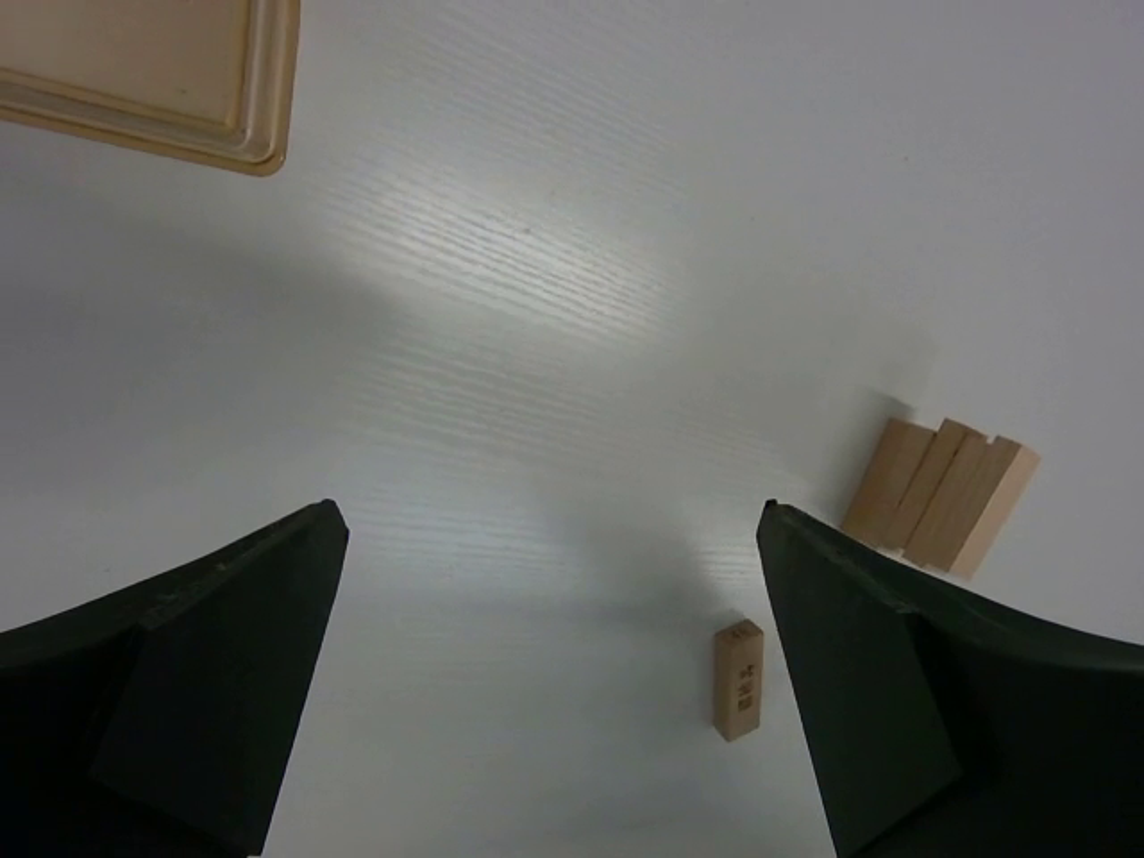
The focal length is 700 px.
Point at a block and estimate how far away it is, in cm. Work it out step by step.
Pixel: (740, 642)
Edge pixels: (715, 681), (760, 681)
Span in the image = 760 - 715 = 45 px
Real span ≈ 2.7 cm
Distance from the camera = focal length · real span / span in the image = 700 · 2.7 / 45 = 42.0 cm
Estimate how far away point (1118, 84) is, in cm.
39.6
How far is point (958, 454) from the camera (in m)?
0.370
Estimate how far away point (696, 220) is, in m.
0.299
